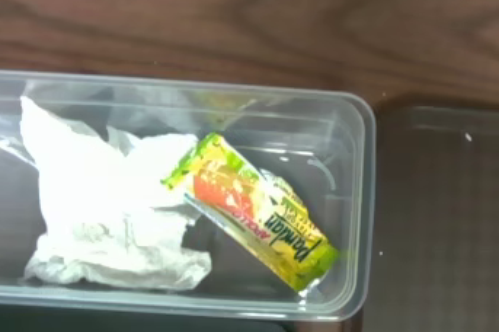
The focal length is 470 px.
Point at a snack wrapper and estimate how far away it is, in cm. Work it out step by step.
Position in the image: (250, 201)
Opposite edges: (188, 153), (329, 268)
Size in the image = √((329 - 188)² + (268 - 153)²) = 182 px
Actual size ≈ 13.3 cm
Distance = focal length × actual size / size in the image = 470 × 13.3 / 182 = 34.3 cm
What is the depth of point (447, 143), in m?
0.382
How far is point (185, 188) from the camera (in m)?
0.345
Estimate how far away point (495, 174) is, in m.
0.379
